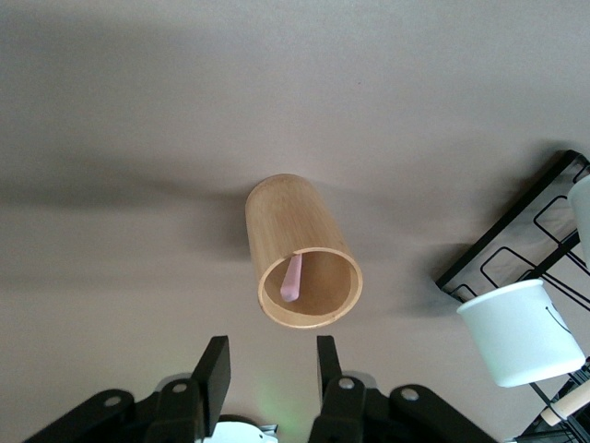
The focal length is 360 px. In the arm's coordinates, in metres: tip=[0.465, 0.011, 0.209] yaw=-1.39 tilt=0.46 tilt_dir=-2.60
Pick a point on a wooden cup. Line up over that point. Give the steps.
Wooden cup: pixel (289, 221)
Going straight down, the gripper lands at: (245, 174)
Offset right in the image ≈ 0.029 m
Offset up in the image ≈ -0.004 m
Image right, in the arm's axes = (cos(yaw), sin(yaw)) = (cos(-1.39), sin(-1.39)) = (0.180, -0.984)
Image up, in the arm's axes = (-sin(yaw), cos(yaw)) = (0.984, 0.180)
Move = offset right · image right + offset up · image up = 0.029 · (0.180, -0.984) + (-0.004) · (0.984, 0.180) = (0.001, -0.029) m
Target = tip + move = (0.465, 0.011) + (0.001, -0.029) = (0.466, -0.018) m
Distance to move = √(0.001² + (-0.029)²) = 0.029 m
Lined up to begin with (within 0.02 m)? 0.029 ≥ 0.02, so no
